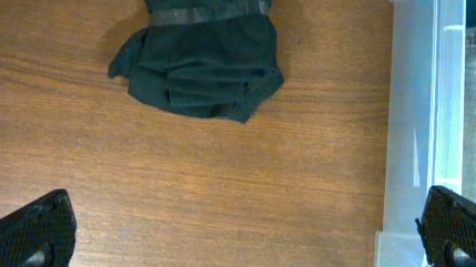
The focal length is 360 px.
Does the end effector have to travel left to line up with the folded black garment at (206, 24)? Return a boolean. true
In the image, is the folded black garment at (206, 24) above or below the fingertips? above
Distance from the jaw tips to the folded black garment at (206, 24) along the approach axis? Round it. 21 cm
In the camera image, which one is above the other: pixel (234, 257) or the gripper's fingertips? the gripper's fingertips
